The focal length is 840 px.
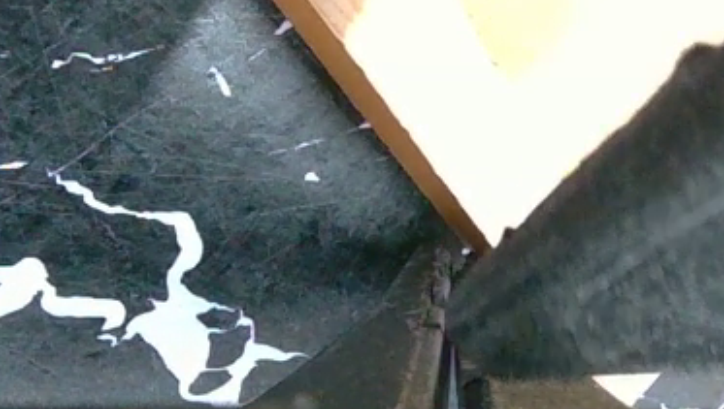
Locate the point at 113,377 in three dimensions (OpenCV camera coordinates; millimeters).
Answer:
(-36, 25, 128)

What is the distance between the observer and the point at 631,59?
13.7 cm

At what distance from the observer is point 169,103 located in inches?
4.45

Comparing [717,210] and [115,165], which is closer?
[717,210]

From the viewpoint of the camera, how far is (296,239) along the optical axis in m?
0.133

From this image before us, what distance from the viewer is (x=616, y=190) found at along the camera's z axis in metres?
0.055

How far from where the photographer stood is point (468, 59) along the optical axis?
4.61 inches

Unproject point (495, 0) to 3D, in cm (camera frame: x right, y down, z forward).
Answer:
(1.9, -2.9, 11.8)

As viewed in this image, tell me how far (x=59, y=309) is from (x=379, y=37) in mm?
57

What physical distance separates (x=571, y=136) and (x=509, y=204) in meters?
0.019

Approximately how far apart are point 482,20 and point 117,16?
49mm

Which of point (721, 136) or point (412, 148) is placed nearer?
point (721, 136)

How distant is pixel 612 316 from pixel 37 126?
0.075 meters

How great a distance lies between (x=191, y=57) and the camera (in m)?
0.112

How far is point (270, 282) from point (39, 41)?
0.168ft

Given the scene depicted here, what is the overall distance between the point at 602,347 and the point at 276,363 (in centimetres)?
8.5

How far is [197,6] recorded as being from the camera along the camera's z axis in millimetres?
109

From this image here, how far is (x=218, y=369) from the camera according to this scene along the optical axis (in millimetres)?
138

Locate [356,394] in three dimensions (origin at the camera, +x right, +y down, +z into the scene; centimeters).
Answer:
(0.0, 1.9, 8.4)

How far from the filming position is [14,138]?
0.106 m

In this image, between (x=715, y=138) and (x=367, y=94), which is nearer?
(x=715, y=138)
